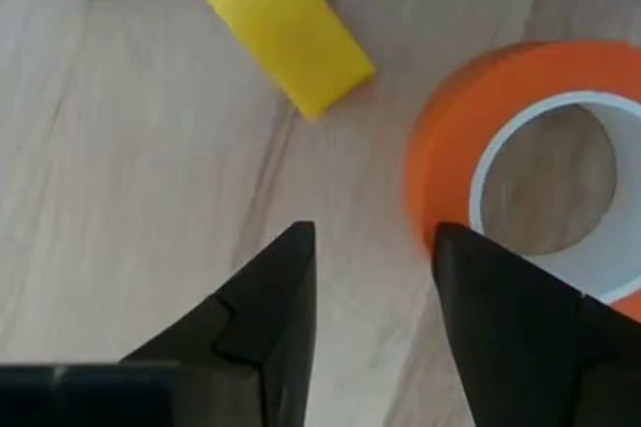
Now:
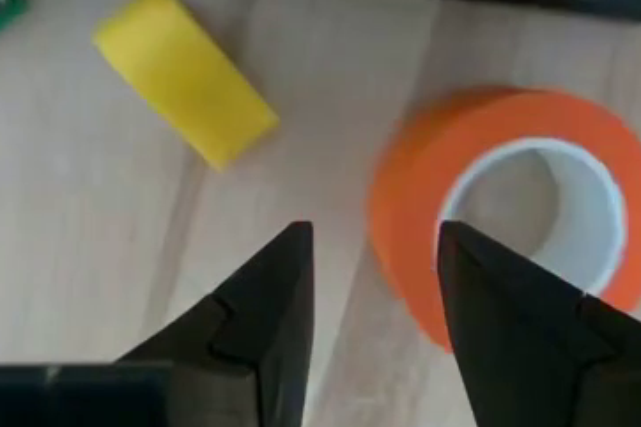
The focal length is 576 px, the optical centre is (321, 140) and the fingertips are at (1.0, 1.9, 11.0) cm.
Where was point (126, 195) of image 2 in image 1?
[216, 146]
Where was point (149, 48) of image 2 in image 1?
out of view
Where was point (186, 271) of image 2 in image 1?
[272, 226]
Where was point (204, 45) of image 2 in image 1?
out of view
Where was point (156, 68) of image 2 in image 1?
[252, 8]
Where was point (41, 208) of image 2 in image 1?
[133, 157]
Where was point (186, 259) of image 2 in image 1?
[273, 212]
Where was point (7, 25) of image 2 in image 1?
out of view
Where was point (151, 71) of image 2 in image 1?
[247, 11]
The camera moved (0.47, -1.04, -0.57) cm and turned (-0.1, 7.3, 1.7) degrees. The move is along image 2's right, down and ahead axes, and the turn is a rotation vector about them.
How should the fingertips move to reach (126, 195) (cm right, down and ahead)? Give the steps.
Same point in image 1: (216, 146)
Lens distortion: small
Without the rotation = (216, 146) rotated by (0.1, -7.3, -1.7) degrees = (138, 149)
Parallax in y = 149 - 195 = -46 px
Pixels from centre = 149 - 140 = 9 px
Depth = (focal length * move down - pixels from centre * move ahead) / parallax = (576 * (-1.04) - 9 * (-0.57)) / (-46) = (-599.04 - (-5.13)) / (-46) = -593.91 / (-46) = 12.9 cm
Right of the camera = (x - centre x) * depth / focal length = (126 - 321) * 12.9 / 576 = -4.4 cm
Down from the camera = (y - centre y) * depth / focal length = (195 - 140) * 12.9 / 576 = 1.2 cm
Offset = (right, down, depth) - fingertips = (-4.4, 1.2, 12.9) - (1.0, 1.9, 11.0) = (-5.4, -0.7, 1.9) cm
Between the fingers? no
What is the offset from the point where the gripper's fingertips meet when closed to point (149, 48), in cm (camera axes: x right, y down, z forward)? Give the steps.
Same point in image 1: out of view, so can't triangulate
Estimated depth: about 10.7 cm
Right of the camera = (x - centre x) * depth / focal length = (149 - 321) * 10.7 / 576 = -3.2 cm
Down from the camera = (y - centre y) * depth / focal length = (48 - 140) * 10.7 / 576 = -1.7 cm
Offset = (right, down, depth) - fingertips = (-3.2, -1.7, 10.7) - (1.0, 1.9, 11.0) = (-4.2, -3.6, -0.3) cm
Between the fingers? no
